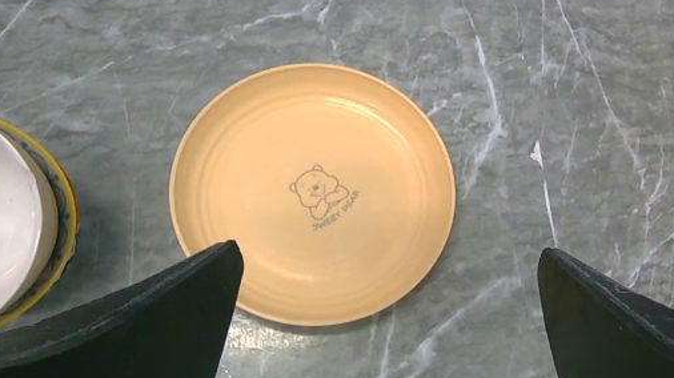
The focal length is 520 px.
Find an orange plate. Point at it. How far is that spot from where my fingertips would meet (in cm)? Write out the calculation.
Where the fingertips would meet: at (387, 258), depth ~ 14.9 cm
Orange plate: at (311, 165), depth ~ 39.8 cm
Forward = object depth - fingertip depth = 39.8 - 14.9 = 24.9 cm
Right of the fingertips ~ -6.8 cm
Down from the fingertips ~ -4.1 cm
Straight-line distance = sqrt(forward**2 + right**2 + down**2) = sqrt(24.9**2 + (-6.8)**2 + (-4.1)**2) = 26.1 cm
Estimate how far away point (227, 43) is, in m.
0.429
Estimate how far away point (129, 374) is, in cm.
9.2
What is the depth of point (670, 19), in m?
0.530
